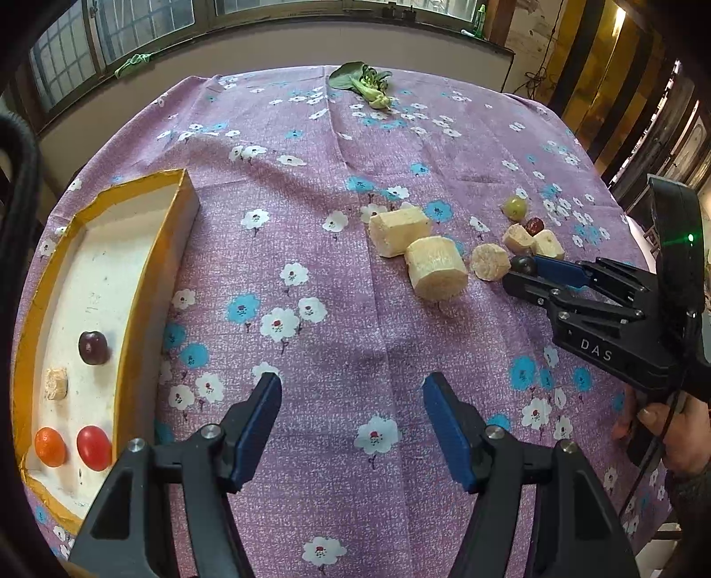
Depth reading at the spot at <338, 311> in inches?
Around 7.0 inches
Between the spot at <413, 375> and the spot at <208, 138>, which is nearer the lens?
The spot at <413, 375>
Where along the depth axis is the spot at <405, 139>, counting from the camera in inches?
Around 10.8 inches
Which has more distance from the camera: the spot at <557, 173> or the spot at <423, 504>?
The spot at <557, 173>
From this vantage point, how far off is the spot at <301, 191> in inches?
Around 8.4 inches
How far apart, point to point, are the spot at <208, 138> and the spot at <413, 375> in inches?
Around 12.9 inches
